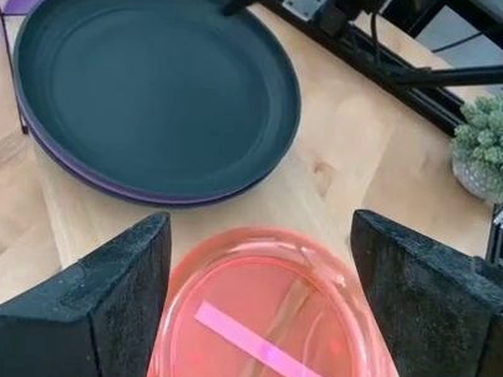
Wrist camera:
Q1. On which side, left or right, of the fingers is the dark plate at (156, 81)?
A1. Left

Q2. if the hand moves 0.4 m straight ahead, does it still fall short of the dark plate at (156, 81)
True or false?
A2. False

